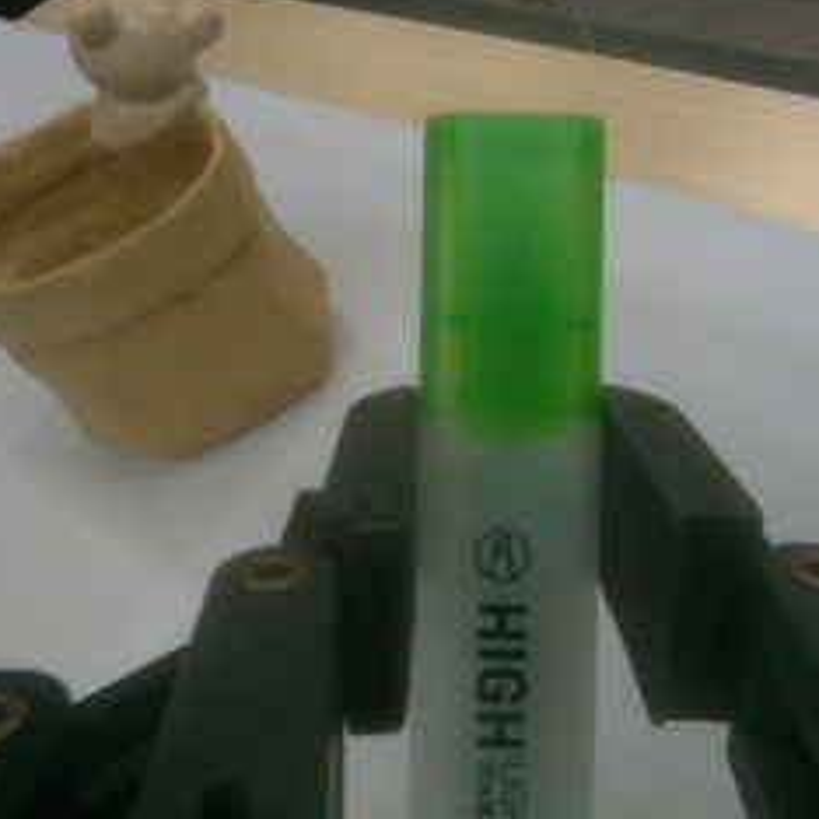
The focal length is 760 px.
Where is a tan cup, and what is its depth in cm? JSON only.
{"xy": [113, 260], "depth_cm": 16.1}
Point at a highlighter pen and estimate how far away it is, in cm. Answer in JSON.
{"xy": [516, 173], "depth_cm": 9.1}
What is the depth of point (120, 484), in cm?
23.4
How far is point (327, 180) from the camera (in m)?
0.296
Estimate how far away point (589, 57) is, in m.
0.343
